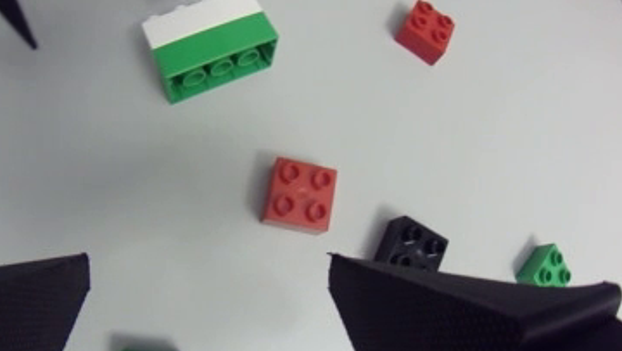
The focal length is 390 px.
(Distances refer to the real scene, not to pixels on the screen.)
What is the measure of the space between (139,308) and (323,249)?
0.100m

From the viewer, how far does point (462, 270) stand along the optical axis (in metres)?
0.224

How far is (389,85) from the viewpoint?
0.795 feet

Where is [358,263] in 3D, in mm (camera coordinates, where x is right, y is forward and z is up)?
(13, 103, -23)

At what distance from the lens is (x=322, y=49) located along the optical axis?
237mm

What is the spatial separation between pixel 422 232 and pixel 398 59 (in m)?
0.116

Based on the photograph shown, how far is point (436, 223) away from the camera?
0.745 feet

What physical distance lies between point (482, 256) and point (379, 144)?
9.8cm

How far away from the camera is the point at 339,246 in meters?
0.209

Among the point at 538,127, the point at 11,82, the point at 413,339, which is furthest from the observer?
the point at 538,127

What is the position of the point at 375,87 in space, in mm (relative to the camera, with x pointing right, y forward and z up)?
(42, 240, 54)

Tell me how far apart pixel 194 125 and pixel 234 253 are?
72 millimetres

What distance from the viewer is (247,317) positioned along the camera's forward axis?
18.8 centimetres

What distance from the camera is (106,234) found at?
7.08 inches

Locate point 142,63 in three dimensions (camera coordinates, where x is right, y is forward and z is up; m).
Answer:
(-0.096, 0.207, 0.066)

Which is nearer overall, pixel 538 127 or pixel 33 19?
pixel 33 19

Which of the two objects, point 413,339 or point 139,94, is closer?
point 413,339

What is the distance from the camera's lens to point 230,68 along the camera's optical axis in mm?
205

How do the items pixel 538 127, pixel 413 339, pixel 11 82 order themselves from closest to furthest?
pixel 413 339
pixel 11 82
pixel 538 127

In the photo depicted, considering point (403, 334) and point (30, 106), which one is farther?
point (30, 106)

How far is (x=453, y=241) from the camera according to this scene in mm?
227

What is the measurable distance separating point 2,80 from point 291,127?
182mm

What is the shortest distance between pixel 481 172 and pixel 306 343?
0.152m
